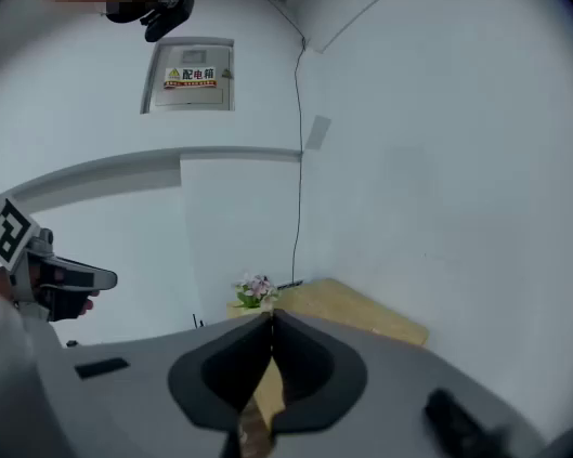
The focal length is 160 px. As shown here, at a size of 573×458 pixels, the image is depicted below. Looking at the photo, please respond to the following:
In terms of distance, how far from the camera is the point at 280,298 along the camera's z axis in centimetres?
76.0

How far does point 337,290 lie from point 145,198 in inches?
44.98

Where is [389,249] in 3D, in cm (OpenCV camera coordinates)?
(43.5, 8.5, 63.8)

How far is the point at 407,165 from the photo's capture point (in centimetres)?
52.3

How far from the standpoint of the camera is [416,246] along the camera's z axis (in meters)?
0.532

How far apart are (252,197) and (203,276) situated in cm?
50.4

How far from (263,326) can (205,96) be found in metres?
1.046

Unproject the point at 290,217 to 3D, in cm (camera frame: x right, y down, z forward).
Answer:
(2.7, -7.1, 98.0)

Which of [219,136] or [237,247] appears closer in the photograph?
[219,136]

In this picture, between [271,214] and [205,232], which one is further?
[271,214]

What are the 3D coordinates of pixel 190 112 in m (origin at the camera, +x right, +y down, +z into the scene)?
(-0.452, -0.570, 0.613)

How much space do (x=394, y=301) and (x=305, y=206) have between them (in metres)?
0.689

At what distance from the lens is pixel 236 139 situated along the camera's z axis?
730mm

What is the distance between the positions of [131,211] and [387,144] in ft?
4.170

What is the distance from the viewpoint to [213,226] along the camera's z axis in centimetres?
78.5

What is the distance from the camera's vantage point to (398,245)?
600mm

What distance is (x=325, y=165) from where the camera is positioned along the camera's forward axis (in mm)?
923

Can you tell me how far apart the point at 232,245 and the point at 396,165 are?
843mm

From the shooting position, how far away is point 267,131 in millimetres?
790

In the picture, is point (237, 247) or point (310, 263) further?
point (310, 263)

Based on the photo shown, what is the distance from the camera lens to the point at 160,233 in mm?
749
